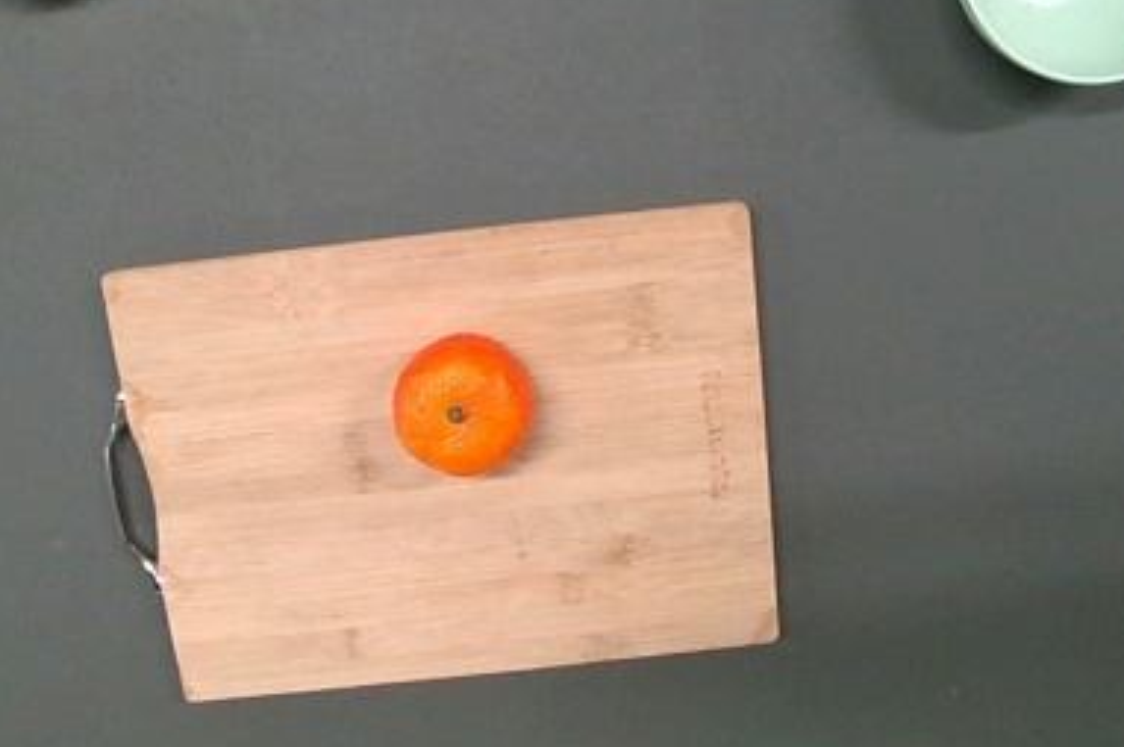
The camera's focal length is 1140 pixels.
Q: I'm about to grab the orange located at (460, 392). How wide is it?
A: The orange located at (460, 392): about 6.6 cm.
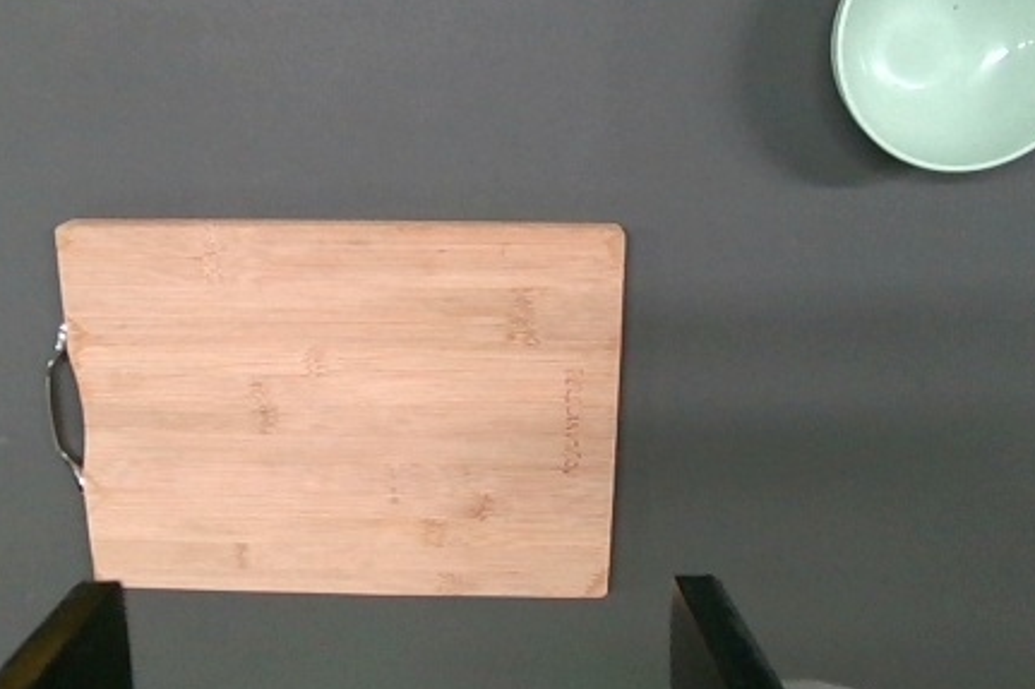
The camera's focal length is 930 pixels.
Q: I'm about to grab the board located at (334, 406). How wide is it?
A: The board located at (334, 406): about 32.3 cm.
